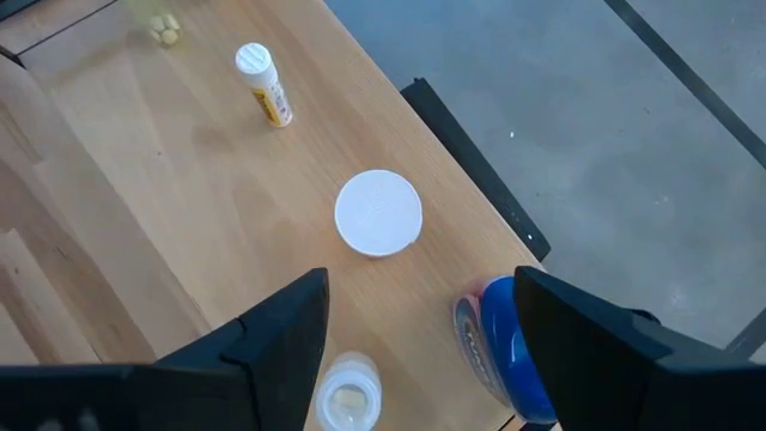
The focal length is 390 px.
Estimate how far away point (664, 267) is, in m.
1.297
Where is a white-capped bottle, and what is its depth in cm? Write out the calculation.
Position in the image: (377, 214)
Edge pixels: (334, 213), (423, 213)
Apparent size = 423 - 334 = 89 px
Actual size ≈ 4.6 cm
Distance = focal length · actual size / apparent size = 390 · 4.6 / 89 = 20.2 cm
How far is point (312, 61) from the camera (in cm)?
28.2
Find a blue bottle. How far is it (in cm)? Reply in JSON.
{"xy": [505, 351], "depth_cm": 17.1}
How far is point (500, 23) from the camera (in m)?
1.418
